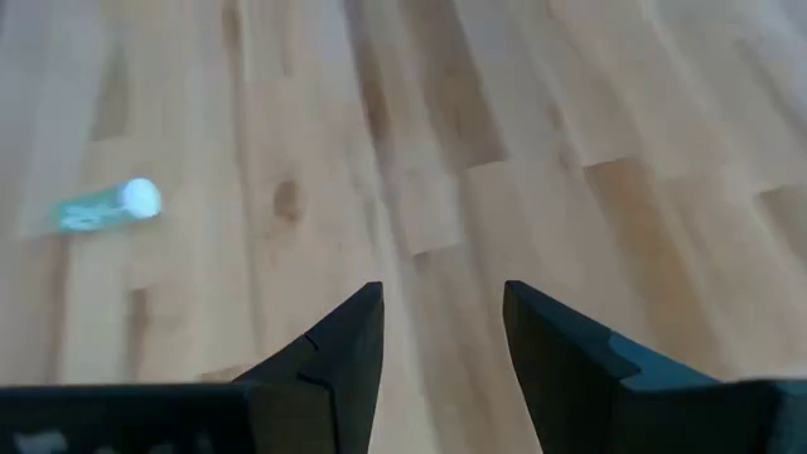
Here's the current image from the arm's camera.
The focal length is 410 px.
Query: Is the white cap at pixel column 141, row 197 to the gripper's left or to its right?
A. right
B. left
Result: B. left
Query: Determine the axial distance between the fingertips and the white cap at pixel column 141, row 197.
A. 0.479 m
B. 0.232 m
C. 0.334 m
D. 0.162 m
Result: D. 0.162 m
